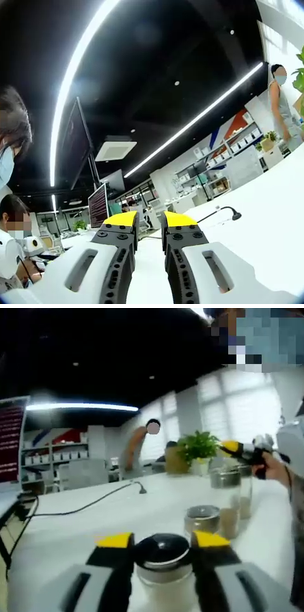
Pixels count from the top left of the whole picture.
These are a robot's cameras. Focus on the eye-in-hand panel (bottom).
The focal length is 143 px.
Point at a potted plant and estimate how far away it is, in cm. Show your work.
Position in the image: (197, 450)
Edges: (185, 461), (218, 440)
Apparent size = sqrt((218 - 185)^2 + (461 - 440)^2) = 39 px
Physical size: about 32.8 cm
Depth = focal length * physical size / apparent size = 143 * 32.8 / 39 = 120.3 cm
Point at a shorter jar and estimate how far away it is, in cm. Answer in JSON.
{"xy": [202, 519], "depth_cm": 14.0}
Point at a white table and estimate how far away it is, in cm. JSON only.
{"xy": [98, 520], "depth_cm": 36.2}
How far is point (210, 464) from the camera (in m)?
1.214
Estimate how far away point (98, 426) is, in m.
4.995
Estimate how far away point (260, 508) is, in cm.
31.1
